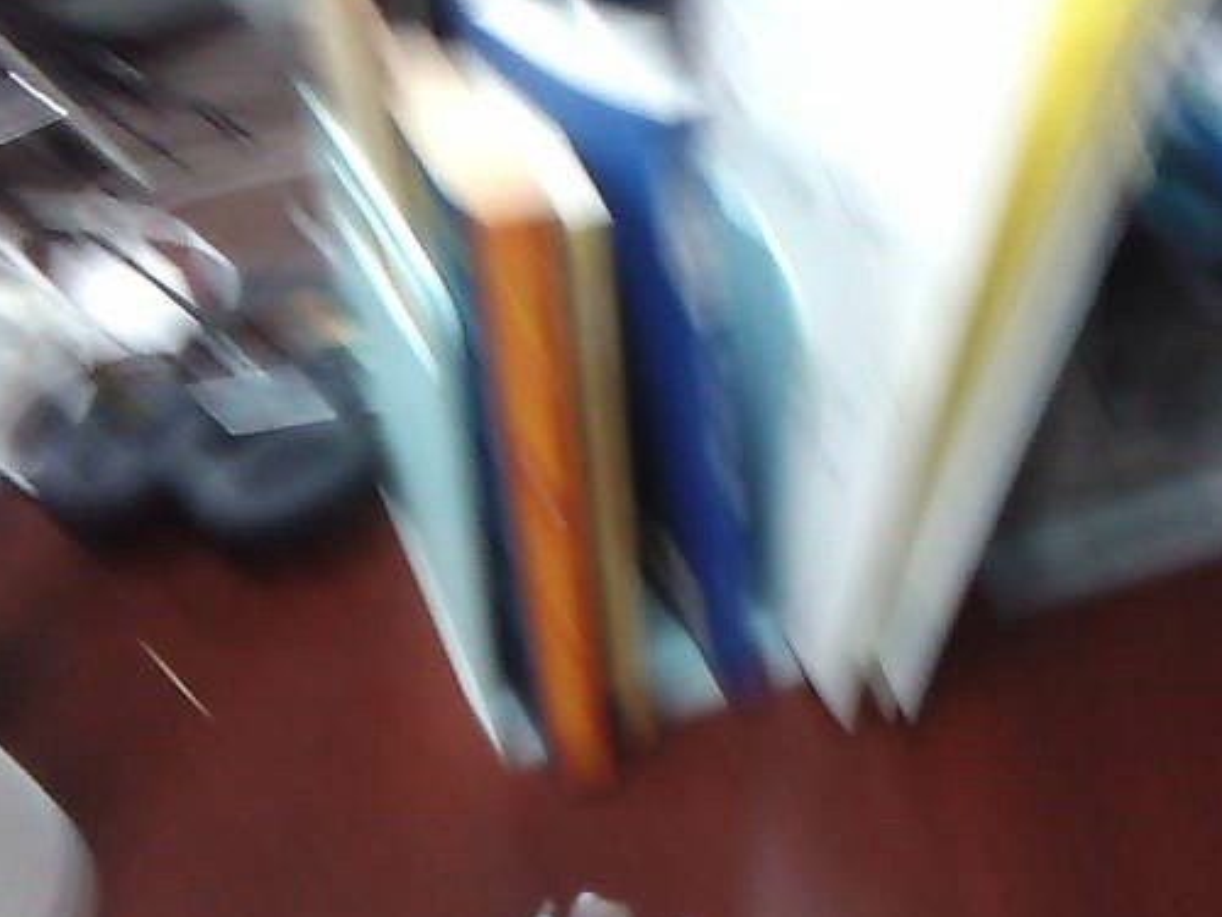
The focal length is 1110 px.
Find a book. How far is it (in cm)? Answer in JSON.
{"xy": [480, 209], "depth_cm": 27.4}
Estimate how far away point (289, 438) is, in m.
0.52
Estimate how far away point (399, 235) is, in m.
0.33
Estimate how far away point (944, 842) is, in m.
0.36
